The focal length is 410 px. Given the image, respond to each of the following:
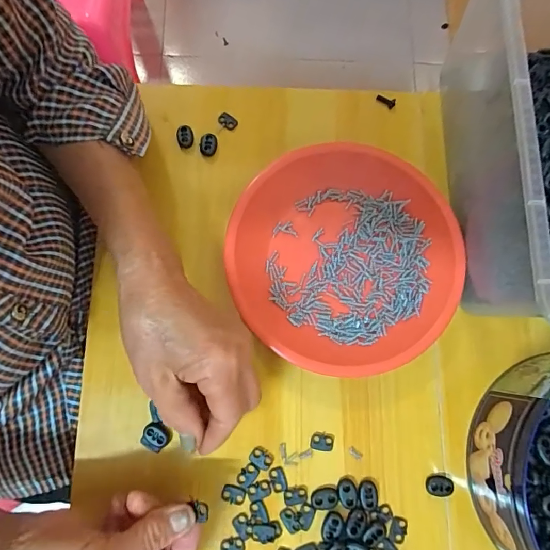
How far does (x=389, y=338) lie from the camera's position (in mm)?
342

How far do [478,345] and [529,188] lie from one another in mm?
203

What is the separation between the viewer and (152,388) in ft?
0.847

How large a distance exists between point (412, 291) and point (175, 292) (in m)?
0.202

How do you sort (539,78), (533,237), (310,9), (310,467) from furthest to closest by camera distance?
(310,9), (539,78), (310,467), (533,237)

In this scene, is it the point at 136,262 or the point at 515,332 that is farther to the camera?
the point at 515,332

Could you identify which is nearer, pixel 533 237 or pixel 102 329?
pixel 533 237

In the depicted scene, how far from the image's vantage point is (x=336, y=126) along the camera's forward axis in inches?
15.58

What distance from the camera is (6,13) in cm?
23.0

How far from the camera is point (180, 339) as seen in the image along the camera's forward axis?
0.248m

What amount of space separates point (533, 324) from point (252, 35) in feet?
2.878

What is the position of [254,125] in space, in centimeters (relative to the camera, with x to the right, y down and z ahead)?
(-2.0, -14.2, 39.1)

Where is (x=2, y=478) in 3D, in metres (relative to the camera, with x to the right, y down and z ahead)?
(-0.234, 0.175, 0.354)

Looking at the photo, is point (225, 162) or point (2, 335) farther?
point (225, 162)

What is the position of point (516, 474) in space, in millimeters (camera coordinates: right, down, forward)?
(165, 136, 281)

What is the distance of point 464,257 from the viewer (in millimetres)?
345

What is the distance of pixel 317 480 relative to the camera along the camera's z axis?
32.8cm

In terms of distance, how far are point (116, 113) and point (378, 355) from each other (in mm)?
277

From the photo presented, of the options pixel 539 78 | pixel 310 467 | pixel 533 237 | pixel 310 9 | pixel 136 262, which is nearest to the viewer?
pixel 533 237

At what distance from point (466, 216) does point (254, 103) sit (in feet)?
0.719

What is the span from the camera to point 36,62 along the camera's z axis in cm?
28.0

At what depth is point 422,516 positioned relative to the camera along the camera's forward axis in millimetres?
326

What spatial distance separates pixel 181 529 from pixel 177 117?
0.338 m
